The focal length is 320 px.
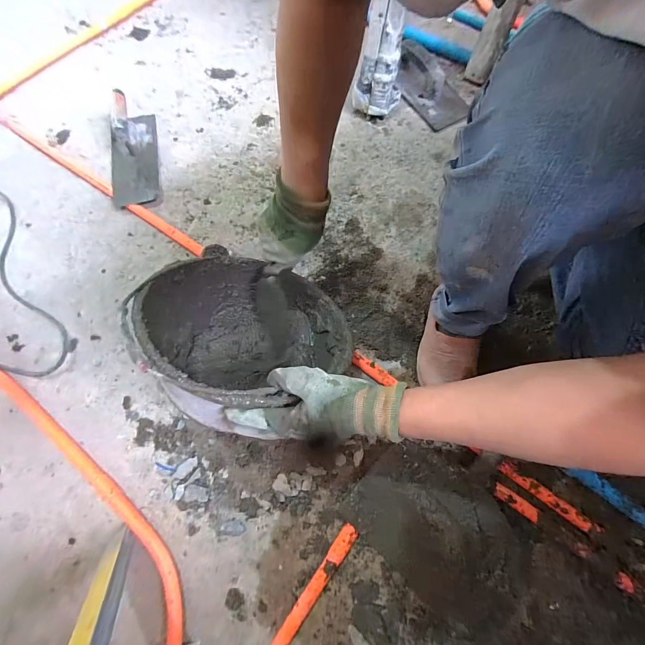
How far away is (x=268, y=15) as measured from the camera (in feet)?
2.91

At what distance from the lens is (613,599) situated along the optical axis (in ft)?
1.48

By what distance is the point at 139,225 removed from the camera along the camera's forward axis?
0.70m

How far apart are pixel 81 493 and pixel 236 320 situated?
1.281 ft

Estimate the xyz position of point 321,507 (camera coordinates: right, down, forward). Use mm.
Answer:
(-1, 297, 516)

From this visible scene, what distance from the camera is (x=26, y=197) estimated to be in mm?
736

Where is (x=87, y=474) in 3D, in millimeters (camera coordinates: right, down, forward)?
(-392, 254, 538)

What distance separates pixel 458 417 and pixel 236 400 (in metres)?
0.22

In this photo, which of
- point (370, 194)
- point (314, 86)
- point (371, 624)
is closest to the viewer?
point (314, 86)

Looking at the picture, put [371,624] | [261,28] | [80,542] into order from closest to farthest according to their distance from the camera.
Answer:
1. [371,624]
2. [80,542]
3. [261,28]

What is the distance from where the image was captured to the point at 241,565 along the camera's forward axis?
1.636 feet

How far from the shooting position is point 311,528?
0.51 meters

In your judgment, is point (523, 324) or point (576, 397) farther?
point (523, 324)

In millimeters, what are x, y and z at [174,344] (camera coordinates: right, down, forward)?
(-233, 35, 507)

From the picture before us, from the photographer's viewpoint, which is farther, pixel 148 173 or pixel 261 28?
pixel 261 28

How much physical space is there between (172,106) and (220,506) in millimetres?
909

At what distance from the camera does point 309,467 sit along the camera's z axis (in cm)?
53.3

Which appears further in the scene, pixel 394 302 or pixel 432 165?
pixel 432 165

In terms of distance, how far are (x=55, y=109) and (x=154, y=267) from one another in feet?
1.77

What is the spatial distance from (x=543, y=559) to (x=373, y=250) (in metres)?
0.57

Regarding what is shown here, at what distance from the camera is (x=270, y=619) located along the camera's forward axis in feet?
1.55

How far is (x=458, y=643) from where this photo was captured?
0.44 meters

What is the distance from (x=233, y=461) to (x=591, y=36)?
596mm
